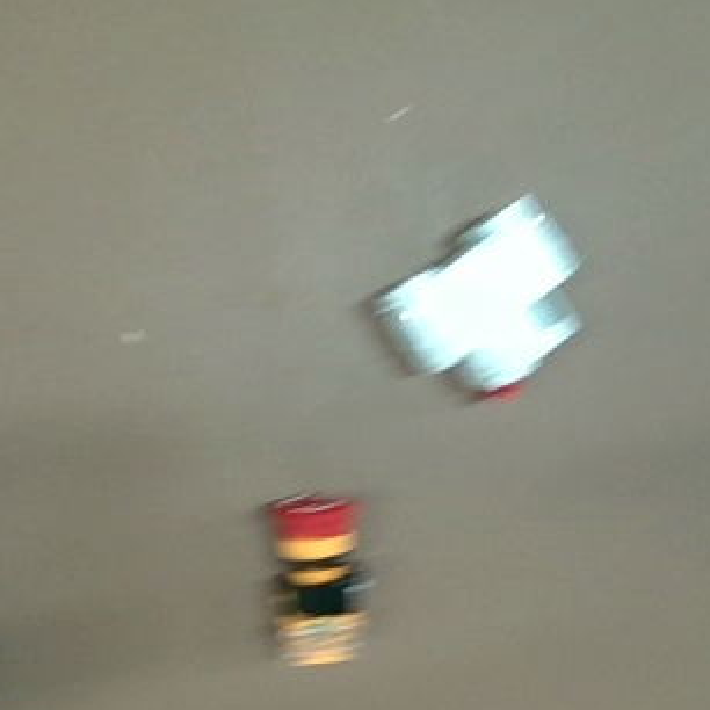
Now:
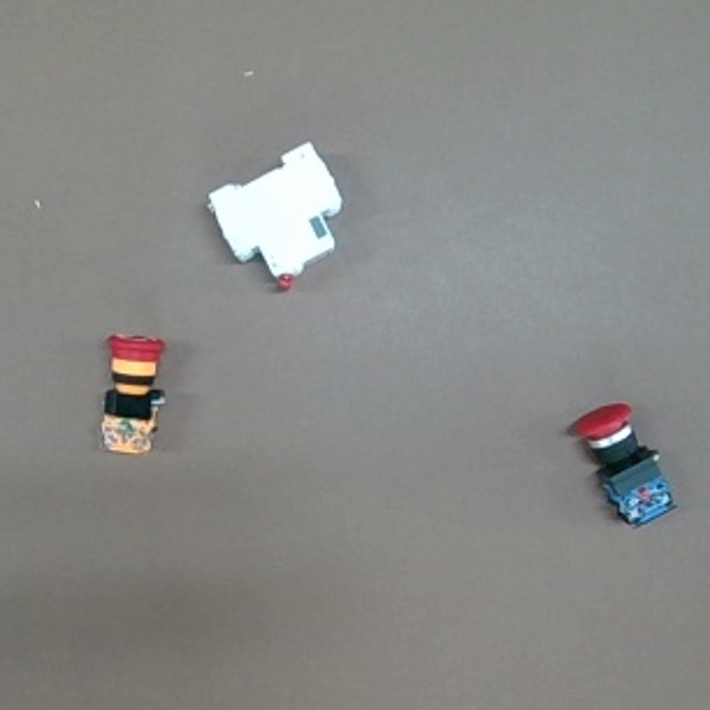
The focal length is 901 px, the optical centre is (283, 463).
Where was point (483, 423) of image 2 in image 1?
out of view
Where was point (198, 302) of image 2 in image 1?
[376, 435]
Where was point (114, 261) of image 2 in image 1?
[253, 398]
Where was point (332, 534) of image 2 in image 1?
[592, 700]
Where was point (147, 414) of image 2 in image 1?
[342, 605]
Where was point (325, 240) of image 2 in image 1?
[556, 329]
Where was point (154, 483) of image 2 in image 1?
[353, 686]
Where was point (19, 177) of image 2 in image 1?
[99, 305]
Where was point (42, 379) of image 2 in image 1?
[178, 578]
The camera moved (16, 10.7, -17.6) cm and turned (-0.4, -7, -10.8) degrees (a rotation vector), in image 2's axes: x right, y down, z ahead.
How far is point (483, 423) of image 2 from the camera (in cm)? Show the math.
Same point in image 1: out of view, so can't triangulate
Depth by eye ≈ 61.8 cm
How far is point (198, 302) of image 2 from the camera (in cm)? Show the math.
Same point in image 1: (376, 435)
Lens distortion: small
Corrected for the turn = (376, 435) rotated by (0.4, 7, 10.8) degrees = (493, 457)
Disparity in x = 493 − 198 = 295 px
Pixels from centre = 493 − 283 = 210 px
Depth = (focal length × move right − pixels from centre × move ahead) / disparity = (901 × 16 − 210 × (-17.6)) / 295 = (14416 − (-3696)) / 295 = 18112 / 295 = 61.4 cm
